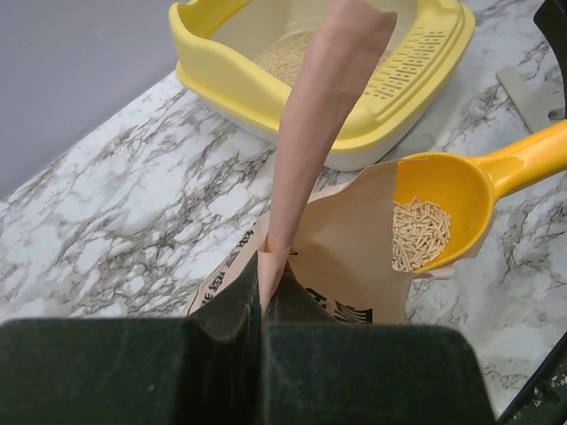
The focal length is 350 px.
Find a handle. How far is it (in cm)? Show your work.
Location: (534, 158)
Opposite edges: (519, 141), (535, 181)
Size in pixels = √((535 - 519)² + (181 - 141)²) = 43 px
True size ≈ 2.1 cm
Distance from the camera = focal length · true size / size in pixels = 350 · 2.1 / 43 = 17.1 cm
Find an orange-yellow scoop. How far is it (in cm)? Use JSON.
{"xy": [467, 186], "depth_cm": 18.0}
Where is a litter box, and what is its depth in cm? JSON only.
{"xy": [399, 88], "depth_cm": 36.5}
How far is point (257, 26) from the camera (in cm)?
58.3
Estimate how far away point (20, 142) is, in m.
0.58
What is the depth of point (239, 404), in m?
0.07
